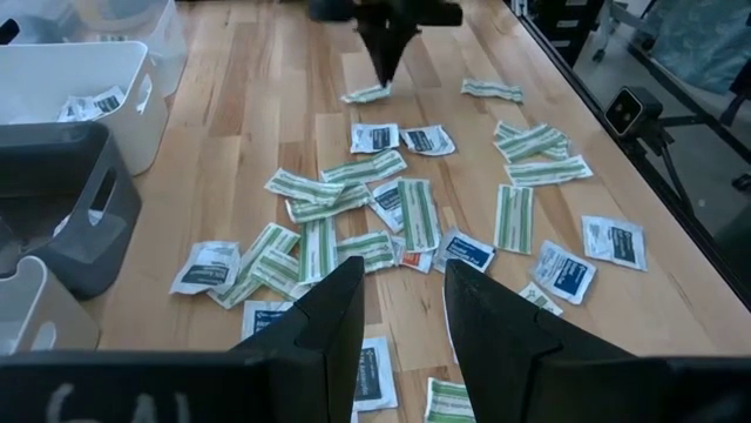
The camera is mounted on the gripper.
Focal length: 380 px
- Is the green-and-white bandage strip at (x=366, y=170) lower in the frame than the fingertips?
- No.
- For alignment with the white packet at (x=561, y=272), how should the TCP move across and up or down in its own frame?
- The sideways and vertical offset from the gripper's axis to the white packet at (x=561, y=272) is 15.4 centimetres to the right and 10.9 centimetres down.
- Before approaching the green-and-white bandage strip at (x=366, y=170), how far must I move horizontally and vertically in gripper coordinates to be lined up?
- It's 2.4 centimetres to the left and 4.1 centimetres down.
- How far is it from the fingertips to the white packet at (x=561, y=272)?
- 28.0 centimetres, roughly.
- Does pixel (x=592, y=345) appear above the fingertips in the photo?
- No.
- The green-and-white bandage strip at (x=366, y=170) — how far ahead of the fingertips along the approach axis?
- Something like 30.6 centimetres.
